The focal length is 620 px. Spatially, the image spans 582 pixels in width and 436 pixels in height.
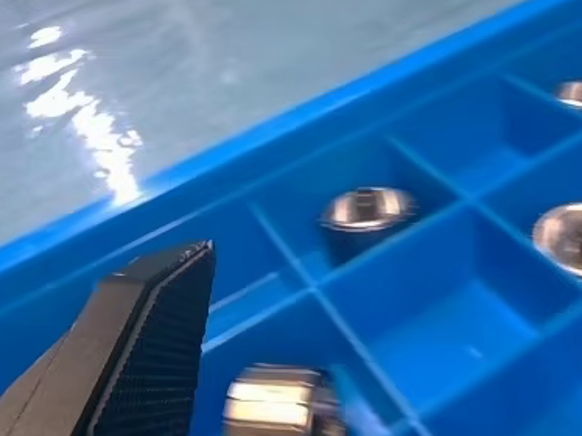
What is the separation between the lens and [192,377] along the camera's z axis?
0.092 m

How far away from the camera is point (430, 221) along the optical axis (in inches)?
7.25

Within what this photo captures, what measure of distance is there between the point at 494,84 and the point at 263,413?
0.501ft

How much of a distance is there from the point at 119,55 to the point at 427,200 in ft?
1.081

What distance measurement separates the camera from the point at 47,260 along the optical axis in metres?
0.187

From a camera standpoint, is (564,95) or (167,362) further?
(564,95)

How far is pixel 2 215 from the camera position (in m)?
0.330

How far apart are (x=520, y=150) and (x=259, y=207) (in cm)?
10.6

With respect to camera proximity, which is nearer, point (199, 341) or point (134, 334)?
point (134, 334)

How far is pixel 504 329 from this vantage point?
0.612 feet

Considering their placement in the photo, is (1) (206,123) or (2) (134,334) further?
(1) (206,123)

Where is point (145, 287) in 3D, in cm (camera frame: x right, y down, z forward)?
(-1.9, 0.9, 8.1)

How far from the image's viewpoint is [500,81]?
0.232 meters

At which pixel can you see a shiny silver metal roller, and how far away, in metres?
(277, 425), 0.150 metres

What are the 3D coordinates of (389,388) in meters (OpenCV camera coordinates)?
(0.024, 0.041, 0.148)

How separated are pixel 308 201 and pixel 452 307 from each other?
0.200 feet

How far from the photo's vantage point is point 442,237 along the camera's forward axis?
0.615 ft

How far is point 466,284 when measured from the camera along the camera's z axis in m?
0.199
